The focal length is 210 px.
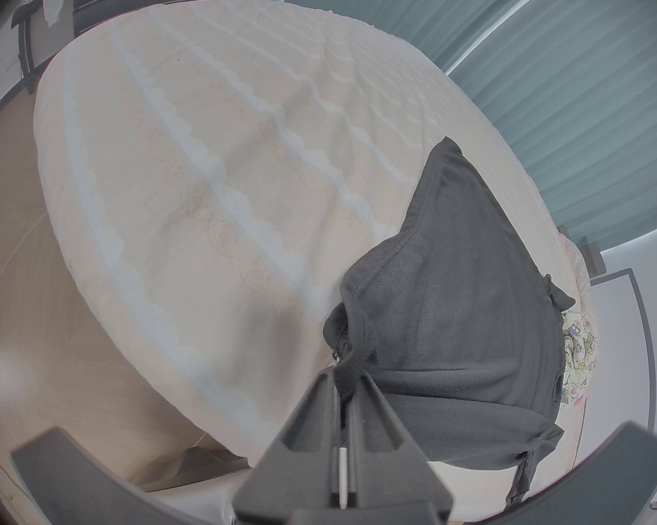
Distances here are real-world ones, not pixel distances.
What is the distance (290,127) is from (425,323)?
0.645 feet

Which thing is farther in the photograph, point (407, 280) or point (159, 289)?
point (407, 280)

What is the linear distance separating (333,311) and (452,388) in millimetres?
127

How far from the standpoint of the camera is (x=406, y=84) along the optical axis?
336 millimetres

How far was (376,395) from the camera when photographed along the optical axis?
65mm

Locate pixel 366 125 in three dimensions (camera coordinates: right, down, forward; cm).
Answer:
(4.1, -15.5, 20.7)

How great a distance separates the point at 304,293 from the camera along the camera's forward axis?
0.12m

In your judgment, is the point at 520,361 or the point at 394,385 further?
the point at 520,361

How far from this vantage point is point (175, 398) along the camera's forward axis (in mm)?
80

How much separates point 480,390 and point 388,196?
20.9cm

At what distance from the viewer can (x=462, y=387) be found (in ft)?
0.46

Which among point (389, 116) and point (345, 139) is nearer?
point (345, 139)

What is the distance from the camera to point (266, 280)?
11.5cm

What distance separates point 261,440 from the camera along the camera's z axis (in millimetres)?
88

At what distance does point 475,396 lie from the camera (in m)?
0.15

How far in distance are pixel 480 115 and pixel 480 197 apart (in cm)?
88.0

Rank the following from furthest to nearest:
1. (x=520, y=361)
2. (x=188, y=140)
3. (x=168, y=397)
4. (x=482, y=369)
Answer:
(x=520, y=361) → (x=482, y=369) → (x=188, y=140) → (x=168, y=397)

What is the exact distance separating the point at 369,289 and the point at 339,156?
119 mm

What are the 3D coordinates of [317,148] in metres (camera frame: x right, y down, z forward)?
(-0.010, -0.098, 0.164)

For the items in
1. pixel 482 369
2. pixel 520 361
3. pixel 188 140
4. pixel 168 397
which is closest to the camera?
pixel 168 397

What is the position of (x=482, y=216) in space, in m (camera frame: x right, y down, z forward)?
(0.215, -0.065, 0.243)

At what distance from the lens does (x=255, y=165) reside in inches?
5.33

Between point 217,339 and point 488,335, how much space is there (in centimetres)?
24.3
